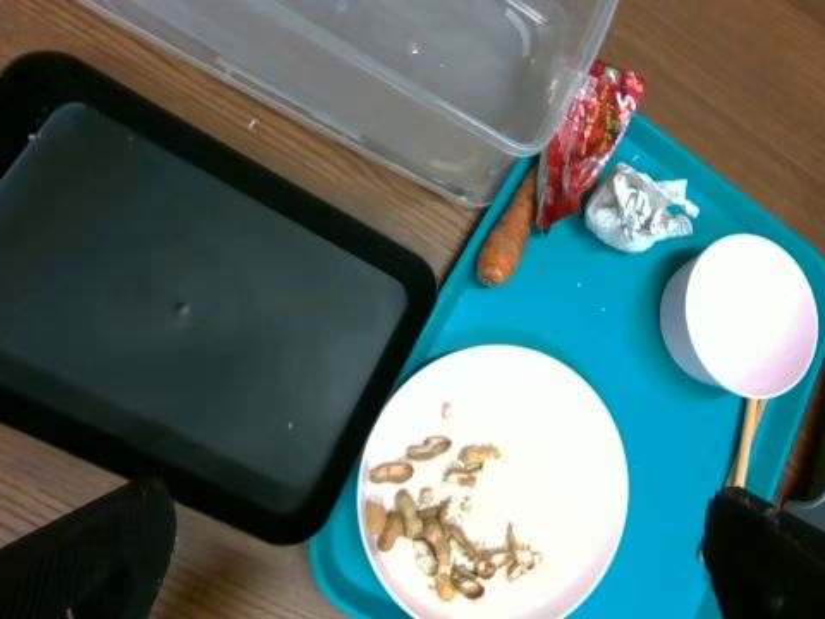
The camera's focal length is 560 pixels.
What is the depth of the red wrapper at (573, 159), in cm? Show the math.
Physical size ≈ 13.1 cm
Endpoints: (536, 224), (624, 72)
Apparent size = √((624 - 536)² + (224 - 72)²) = 176 px
Depth = focal length · physical size / apparent size = 560 · 13.1 / 176 = 41.7 cm
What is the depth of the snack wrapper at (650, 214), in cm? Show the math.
Physical size ≈ 7.5 cm
Endpoints: (591, 198), (691, 226)
Apparent size = √((691 - 591)² + (226 - 198)²) = 104 px
Depth = focal length · physical size / apparent size = 560 · 7.5 / 104 = 40.4 cm
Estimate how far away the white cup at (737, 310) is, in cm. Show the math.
Physical size ≈ 11.9 cm
Endpoints: (668, 285), (814, 339)
Apparent size = √((814 - 668)² + (339 - 285)²) = 156 px
Depth = focal length · physical size / apparent size = 560 · 11.9 / 156 = 42.7 cm
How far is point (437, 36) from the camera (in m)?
0.41
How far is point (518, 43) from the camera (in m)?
0.43
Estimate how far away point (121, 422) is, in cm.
32.4
